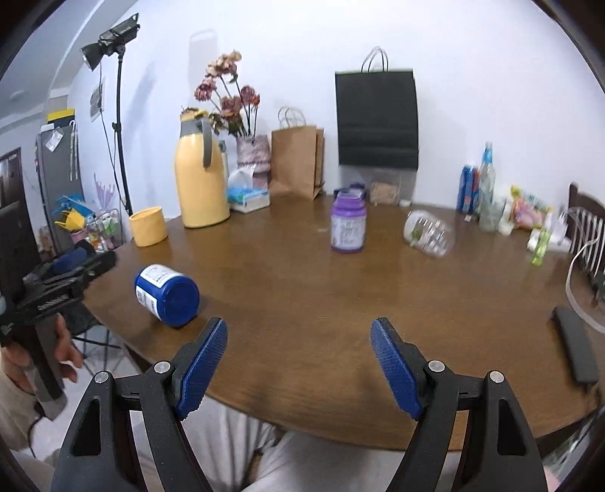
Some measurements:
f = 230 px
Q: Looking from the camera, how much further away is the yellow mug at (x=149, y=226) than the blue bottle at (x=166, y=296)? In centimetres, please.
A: 25.4 centimetres
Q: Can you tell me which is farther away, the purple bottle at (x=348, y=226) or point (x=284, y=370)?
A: the purple bottle at (x=348, y=226)
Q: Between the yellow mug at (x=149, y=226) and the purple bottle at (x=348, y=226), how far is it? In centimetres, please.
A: 46.1 centimetres
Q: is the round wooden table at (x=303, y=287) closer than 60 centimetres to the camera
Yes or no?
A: yes
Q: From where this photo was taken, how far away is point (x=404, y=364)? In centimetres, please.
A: 7.6 centimetres
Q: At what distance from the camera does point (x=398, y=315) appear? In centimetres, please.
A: 26.0 centimetres
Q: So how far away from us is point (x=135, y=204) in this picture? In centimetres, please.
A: 138.2 centimetres
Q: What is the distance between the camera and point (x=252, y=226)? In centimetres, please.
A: 56.8 centimetres
